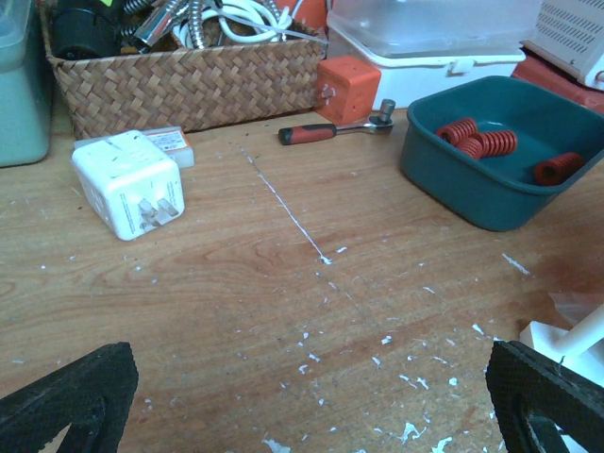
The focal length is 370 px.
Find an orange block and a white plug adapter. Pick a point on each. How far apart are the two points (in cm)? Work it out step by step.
Orange block: at (346, 80), depth ≈ 41.3 cm
White plug adapter: at (130, 181), depth ≈ 25.3 cm
Gap across the image ≈ 21.4 cm
Depth gap = 41.3 - 25.3 = 16.0 cm
Distance = sqrt(gap across the image^2 + depth gap^2) = sqrt(21.4^2 + 16.0^2) = 26.7 cm
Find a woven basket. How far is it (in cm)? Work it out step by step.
Position in the image: (193, 90)
Edges: (53, 69), (311, 105)
Apparent span = sqrt((311 - 53)^2 + (105 - 69)^2) = 260 px
Real span ≈ 25.4 cm
Depth = focal length * real span / apparent span = 370 * 25.4 / 260 = 36.1 cm
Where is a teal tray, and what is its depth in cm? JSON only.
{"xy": [494, 192], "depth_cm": 31.5}
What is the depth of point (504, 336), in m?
0.270
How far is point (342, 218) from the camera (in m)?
0.336
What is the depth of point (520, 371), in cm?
8.0
